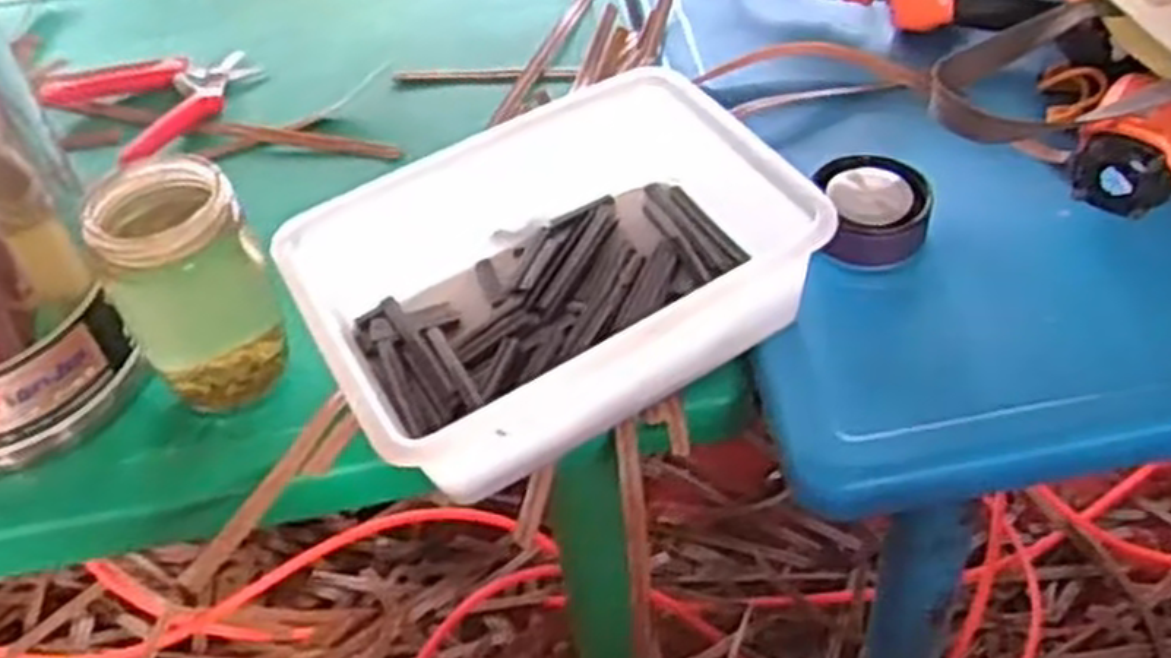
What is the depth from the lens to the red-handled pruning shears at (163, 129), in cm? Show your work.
Edge pixels: (39, 100), (258, 68)
Physical span across the line of sight ~ 17.3 cm
Span in the image = sqrt((258 - 39)**2 + (100 - 68)**2) = 221 px
Focal length ~ 1160 px
Depth = focal length * physical span / span in the image = 1160 * 17.3 / 221 = 90.8 cm
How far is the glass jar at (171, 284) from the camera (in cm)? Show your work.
Edge pixels: (134, 163), (242, 407)
Physical span across the line of sight ~ 14.9 cm
Span in the image = sqrt((242 - 134)**2 + (407 - 163)**2) = 267 px
Depth = focal length * physical span / span in the image = 1160 * 14.9 / 267 = 64.7 cm
